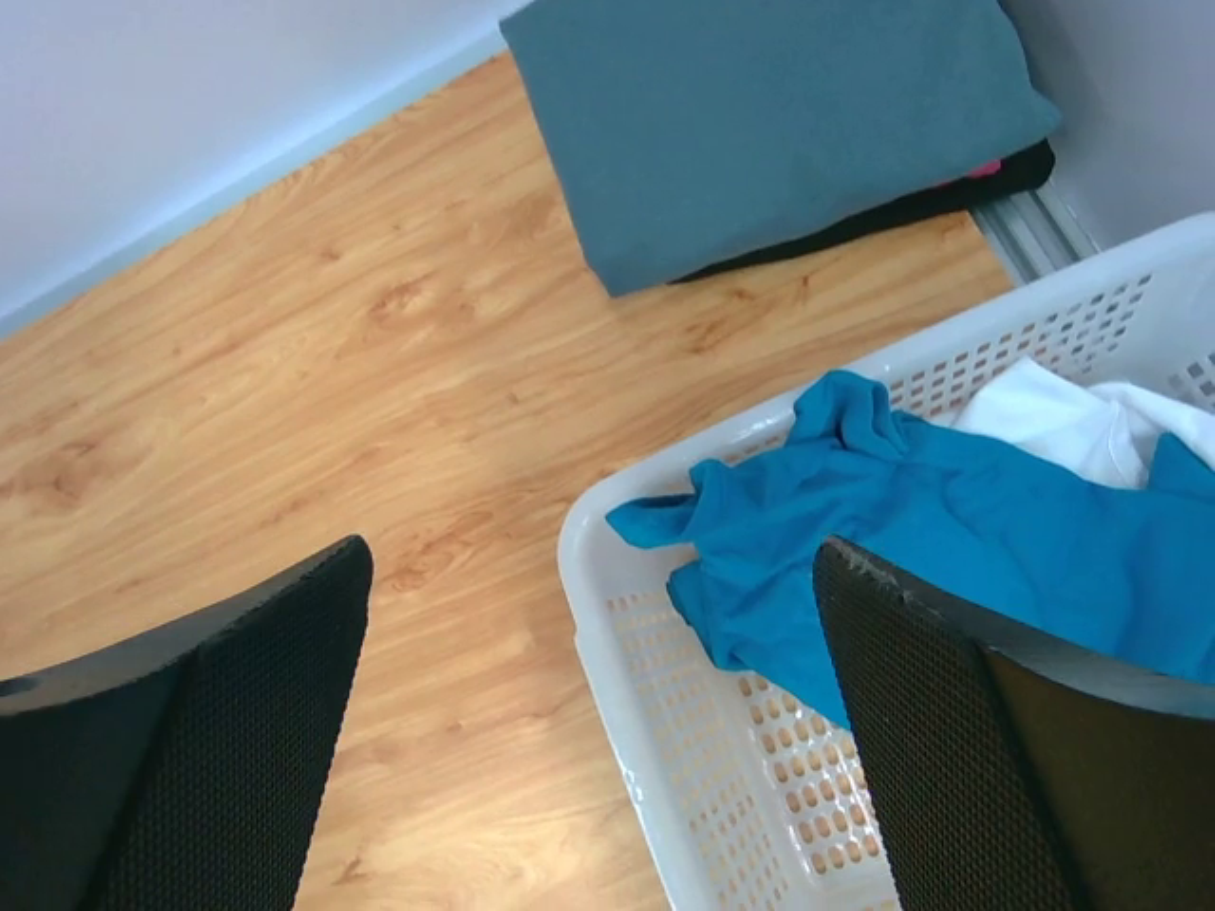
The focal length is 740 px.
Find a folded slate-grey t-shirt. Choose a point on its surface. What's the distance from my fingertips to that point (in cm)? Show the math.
Where the fingertips would meet: at (593, 553), depth ≈ 14.9 cm
Folded slate-grey t-shirt: at (760, 133), depth ≈ 38.1 cm
Ahead = object depth - fingertip depth = 38.1 - 14.9 = 23.2 cm
Right of the fingertips ≈ 8.5 cm
Down from the fingertips ≈ -18.6 cm
Total distance = √(ahead² + right² + down²) = √(23.2² + 8.5² + (-18.6)²) = 30.9 cm
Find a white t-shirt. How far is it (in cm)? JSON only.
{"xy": [1064, 422], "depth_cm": 34.4}
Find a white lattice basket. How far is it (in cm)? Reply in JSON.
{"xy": [636, 741], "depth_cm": 32.1}
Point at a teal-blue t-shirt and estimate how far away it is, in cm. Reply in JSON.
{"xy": [988, 522], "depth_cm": 34.0}
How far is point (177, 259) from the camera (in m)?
0.594
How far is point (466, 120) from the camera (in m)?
0.543
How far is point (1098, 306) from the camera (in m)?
0.329
